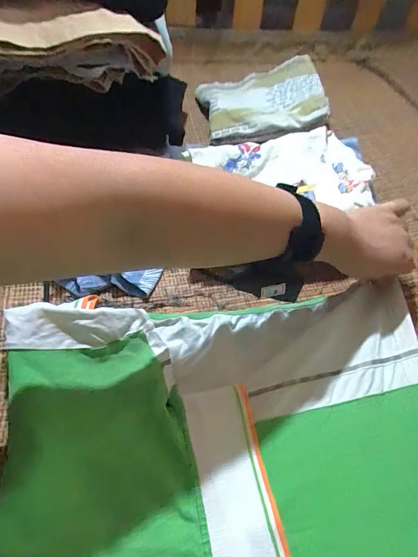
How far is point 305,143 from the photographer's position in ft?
1.506

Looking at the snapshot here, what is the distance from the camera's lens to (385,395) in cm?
33.0

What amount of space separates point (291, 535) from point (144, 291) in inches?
10.29

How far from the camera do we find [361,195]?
0.421 m

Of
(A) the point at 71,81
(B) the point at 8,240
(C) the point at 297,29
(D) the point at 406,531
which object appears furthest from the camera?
(C) the point at 297,29

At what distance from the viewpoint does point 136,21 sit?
0.356 m

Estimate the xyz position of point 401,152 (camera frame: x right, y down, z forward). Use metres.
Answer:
(0.311, -0.203, 0.555)

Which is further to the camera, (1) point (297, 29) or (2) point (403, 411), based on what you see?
(1) point (297, 29)

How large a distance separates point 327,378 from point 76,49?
42.0 cm

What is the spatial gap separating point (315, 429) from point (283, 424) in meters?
0.030

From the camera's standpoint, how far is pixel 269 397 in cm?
33.0

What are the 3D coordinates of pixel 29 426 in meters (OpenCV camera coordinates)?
(-0.147, 0.122, 0.282)

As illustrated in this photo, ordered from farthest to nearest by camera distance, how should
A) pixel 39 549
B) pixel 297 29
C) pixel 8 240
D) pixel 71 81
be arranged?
pixel 297 29
pixel 71 81
pixel 39 549
pixel 8 240

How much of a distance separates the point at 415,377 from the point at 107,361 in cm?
30.1

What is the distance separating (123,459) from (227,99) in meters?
0.572

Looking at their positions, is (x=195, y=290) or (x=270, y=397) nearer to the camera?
(x=270, y=397)

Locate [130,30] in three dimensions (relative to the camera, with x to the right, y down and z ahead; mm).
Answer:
(-80, -250, 348)

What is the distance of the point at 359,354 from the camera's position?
13.95 inches

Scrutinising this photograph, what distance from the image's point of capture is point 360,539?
0.274 m

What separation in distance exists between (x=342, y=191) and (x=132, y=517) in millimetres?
385

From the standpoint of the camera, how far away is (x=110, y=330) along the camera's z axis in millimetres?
325

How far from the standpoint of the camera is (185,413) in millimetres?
309

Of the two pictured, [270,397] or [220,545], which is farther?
[270,397]
